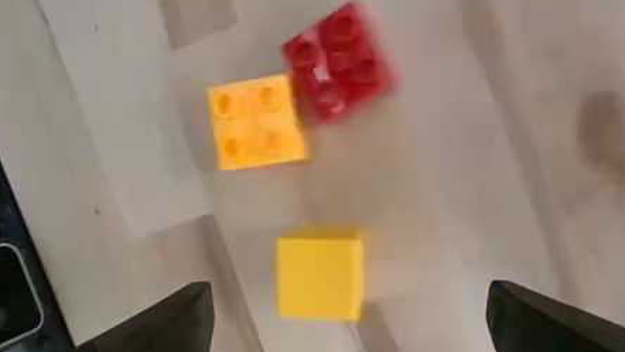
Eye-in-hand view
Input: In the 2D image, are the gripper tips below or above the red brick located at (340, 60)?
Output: below
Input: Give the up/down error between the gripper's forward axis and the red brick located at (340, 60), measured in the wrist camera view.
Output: 2.0 inches up
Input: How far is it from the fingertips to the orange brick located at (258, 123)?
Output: approximately 3.5 inches
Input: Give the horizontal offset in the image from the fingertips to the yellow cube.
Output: 0.3 inches left
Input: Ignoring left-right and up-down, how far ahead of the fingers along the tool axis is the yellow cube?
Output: approximately 2.1 inches
